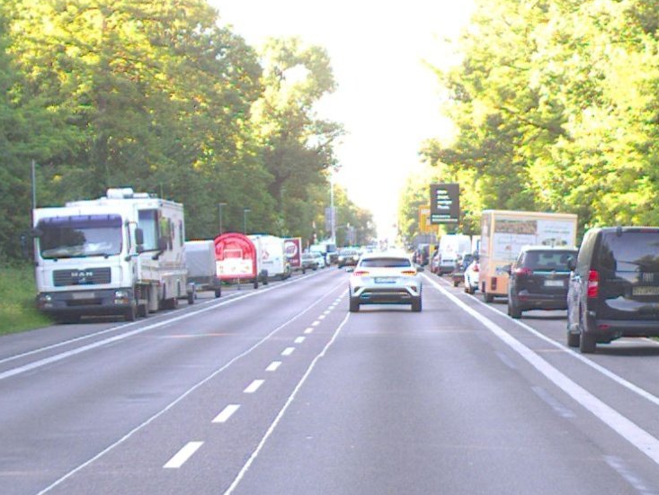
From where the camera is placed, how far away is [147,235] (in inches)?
2898

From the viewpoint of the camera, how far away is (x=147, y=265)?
73470 millimetres

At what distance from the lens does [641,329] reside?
4569 cm

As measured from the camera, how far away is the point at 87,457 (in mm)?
23035

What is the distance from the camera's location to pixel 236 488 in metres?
19.7
